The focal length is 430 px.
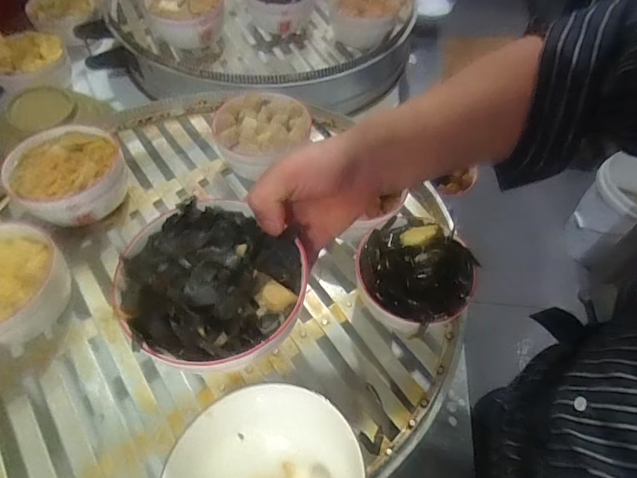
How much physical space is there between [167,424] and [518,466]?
1.139 ft

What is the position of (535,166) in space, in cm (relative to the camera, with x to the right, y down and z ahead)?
(19.2, -6.4, 36.9)

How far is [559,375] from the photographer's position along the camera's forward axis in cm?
39.4

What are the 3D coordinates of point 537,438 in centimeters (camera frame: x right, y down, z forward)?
(20.1, 18.3, 37.6)

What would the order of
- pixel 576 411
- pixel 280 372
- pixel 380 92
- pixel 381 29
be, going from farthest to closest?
pixel 380 92 > pixel 381 29 > pixel 280 372 > pixel 576 411

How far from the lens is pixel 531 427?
38.8 centimetres

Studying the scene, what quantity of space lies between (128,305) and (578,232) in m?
1.68

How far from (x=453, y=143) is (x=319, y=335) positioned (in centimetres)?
25.5

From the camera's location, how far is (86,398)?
453mm

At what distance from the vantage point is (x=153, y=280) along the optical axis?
290 mm

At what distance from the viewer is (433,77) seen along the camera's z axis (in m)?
1.11

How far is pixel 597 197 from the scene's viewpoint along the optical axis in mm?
1477

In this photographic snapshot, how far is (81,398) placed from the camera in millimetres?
454

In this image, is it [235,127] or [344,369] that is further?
[235,127]

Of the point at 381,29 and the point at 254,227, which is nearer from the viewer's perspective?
the point at 254,227

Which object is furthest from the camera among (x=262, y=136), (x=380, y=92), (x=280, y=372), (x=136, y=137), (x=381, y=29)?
(x=380, y=92)

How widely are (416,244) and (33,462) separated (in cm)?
42.4

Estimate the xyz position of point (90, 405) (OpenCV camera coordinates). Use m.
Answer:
(-0.228, 0.169, 0.449)

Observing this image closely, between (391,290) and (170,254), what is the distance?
22.0 cm

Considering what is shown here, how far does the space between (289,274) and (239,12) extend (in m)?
0.79

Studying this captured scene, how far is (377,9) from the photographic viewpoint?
765 mm

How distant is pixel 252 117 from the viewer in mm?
595

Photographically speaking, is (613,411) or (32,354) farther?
(32,354)
